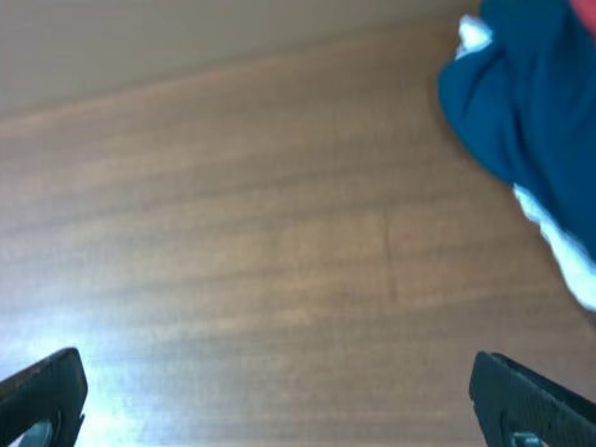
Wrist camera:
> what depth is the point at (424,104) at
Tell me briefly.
17.5in from the camera.
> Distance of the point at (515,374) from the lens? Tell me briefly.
Looks like 3.2in.
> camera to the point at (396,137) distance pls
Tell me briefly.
Maybe 16.8in.
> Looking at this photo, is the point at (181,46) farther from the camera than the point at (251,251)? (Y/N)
Y
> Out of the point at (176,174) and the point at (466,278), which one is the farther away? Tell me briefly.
The point at (176,174).
